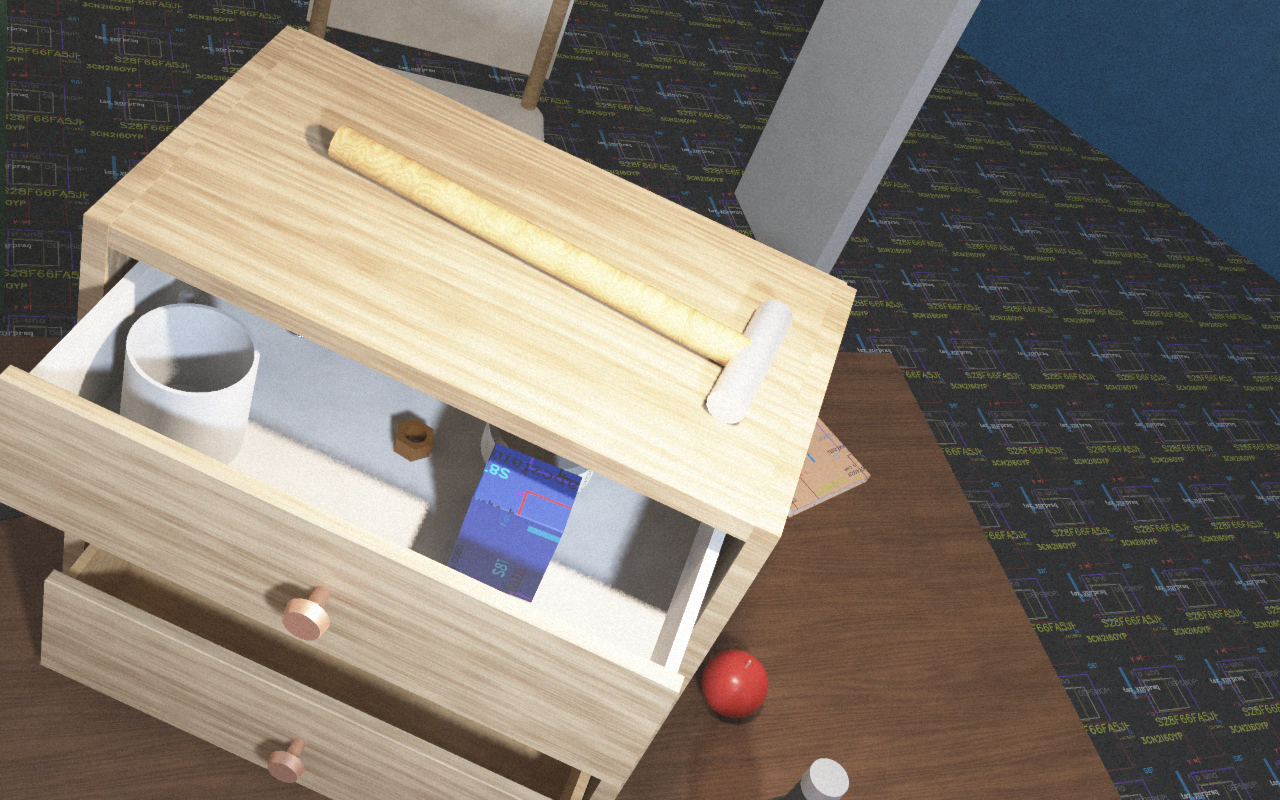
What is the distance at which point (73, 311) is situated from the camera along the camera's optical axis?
250.4cm

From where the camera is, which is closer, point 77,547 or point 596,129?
point 77,547

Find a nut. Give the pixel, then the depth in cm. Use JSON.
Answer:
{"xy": [417, 433], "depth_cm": 102.4}

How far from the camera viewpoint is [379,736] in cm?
104.0

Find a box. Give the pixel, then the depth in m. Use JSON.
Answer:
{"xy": [514, 522], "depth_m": 0.912}

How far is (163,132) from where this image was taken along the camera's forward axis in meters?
2.890

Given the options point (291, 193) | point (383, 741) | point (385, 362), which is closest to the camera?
point (385, 362)

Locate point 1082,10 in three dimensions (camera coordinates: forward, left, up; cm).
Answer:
(396.0, -122.3, 107.7)

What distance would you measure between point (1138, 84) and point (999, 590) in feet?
9.236

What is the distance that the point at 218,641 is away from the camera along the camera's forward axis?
1.176 meters

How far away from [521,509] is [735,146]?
2.709 m

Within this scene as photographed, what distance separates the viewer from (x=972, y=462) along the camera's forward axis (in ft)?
9.817

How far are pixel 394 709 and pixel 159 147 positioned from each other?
1.633ft

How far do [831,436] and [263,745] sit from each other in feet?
2.433

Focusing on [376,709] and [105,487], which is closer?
[105,487]

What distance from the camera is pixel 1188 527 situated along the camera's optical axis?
3073 mm

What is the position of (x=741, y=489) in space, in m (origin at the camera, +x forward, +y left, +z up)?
(0.908, -0.064, -0.057)

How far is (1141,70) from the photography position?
3920 mm

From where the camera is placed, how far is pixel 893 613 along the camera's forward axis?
146.1 centimetres
